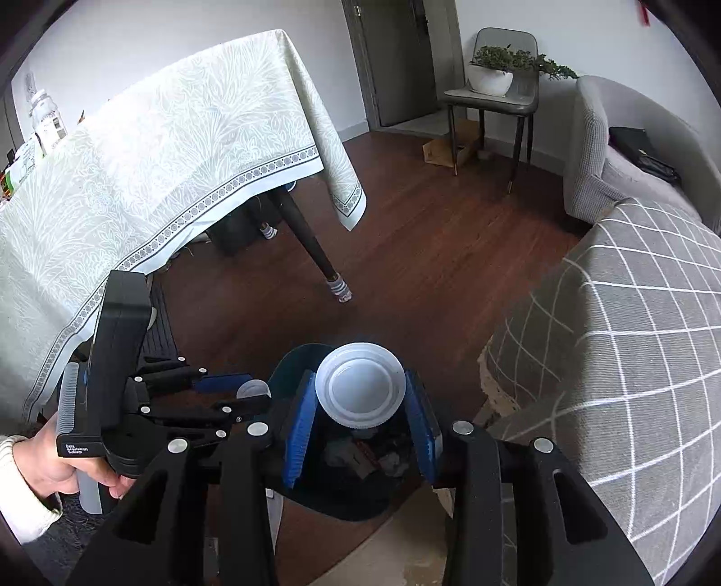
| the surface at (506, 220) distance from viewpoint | 95 centimetres |
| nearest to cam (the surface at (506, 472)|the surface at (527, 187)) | The surface at (506, 472) |
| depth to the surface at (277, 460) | 7 centimetres |
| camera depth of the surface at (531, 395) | 19 centimetres |
